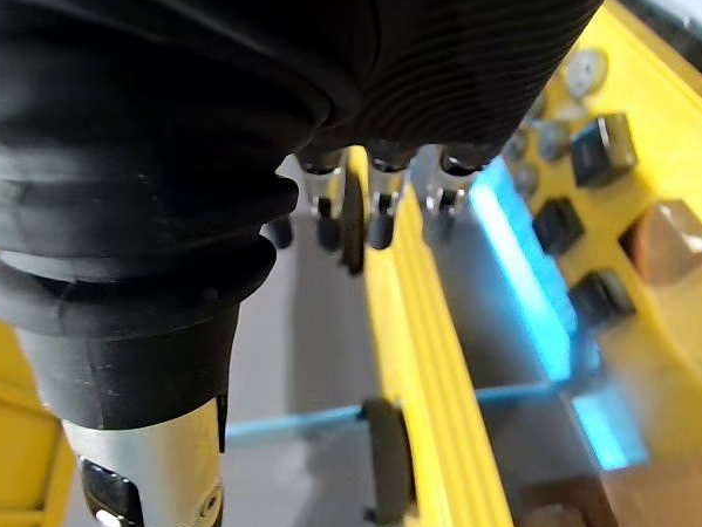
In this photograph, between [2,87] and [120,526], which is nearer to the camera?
[2,87]

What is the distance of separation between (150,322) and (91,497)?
0.057 metres

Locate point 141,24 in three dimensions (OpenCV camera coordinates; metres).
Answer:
(-0.023, -0.026, 0.038)

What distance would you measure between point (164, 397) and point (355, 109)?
2.65 inches

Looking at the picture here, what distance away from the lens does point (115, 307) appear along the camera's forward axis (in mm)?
54

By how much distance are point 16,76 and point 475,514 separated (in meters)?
0.415

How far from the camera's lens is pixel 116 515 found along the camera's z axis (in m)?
0.077

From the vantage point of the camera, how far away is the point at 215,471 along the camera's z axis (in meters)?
0.085

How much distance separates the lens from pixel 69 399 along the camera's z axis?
0.062 metres

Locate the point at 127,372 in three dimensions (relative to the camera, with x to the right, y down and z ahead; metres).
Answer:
(-0.041, 0.020, 0.063)

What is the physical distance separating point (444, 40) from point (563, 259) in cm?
84.3

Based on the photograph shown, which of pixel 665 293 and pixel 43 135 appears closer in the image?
pixel 43 135

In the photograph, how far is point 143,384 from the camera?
6.5cm

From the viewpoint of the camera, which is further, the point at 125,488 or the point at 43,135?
the point at 125,488

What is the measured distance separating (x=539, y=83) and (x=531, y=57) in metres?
0.019

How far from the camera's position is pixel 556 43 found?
6.9 cm

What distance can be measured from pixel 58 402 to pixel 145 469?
25 mm

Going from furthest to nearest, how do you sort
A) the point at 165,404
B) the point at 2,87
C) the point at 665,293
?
the point at 665,293 > the point at 165,404 > the point at 2,87

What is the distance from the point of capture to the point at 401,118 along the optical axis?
0.078 meters

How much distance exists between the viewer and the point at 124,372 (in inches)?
2.48

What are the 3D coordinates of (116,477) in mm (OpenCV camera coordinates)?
(-52, 47, 74)

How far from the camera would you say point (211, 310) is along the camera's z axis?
0.062 metres

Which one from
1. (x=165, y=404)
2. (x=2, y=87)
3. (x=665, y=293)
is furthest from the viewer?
(x=665, y=293)
